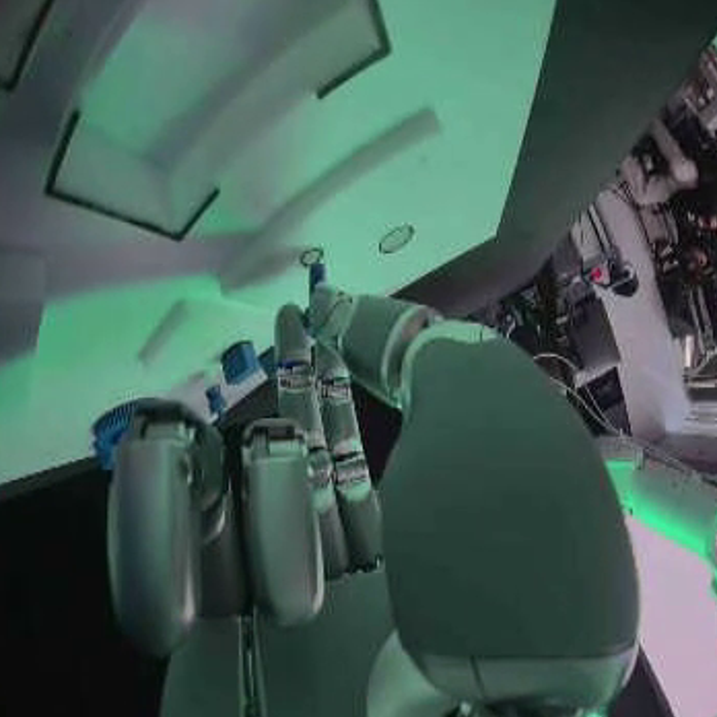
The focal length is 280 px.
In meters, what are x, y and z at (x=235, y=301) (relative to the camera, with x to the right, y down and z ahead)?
(-0.066, -0.025, 0.144)

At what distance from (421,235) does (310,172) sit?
0.099 metres

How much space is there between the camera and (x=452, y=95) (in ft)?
0.279

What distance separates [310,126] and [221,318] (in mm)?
101

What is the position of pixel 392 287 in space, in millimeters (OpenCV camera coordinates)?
(28, -49, 235)

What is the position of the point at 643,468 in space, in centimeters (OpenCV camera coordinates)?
(48.6, 13.5, 29.6)

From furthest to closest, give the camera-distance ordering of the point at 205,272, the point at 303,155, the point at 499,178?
the point at 499,178 > the point at 205,272 > the point at 303,155

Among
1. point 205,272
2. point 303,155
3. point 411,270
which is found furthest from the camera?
point 411,270

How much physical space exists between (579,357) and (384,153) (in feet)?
5.125

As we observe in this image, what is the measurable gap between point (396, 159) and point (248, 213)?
0.060 meters

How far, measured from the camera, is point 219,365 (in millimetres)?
200

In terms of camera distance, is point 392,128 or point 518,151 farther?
point 518,151

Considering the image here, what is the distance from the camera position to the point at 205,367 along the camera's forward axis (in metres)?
0.192

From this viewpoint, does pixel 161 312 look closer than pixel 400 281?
Yes

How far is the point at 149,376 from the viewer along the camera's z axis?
0.157m

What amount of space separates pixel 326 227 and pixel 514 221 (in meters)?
0.188

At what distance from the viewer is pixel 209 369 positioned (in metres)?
0.197

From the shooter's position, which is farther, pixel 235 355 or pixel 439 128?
pixel 235 355

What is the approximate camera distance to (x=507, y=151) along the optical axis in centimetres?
12.5

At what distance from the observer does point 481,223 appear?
19.5 centimetres

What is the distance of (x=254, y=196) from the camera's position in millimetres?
94

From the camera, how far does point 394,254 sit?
17.8 cm

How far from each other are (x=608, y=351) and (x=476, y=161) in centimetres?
159.2
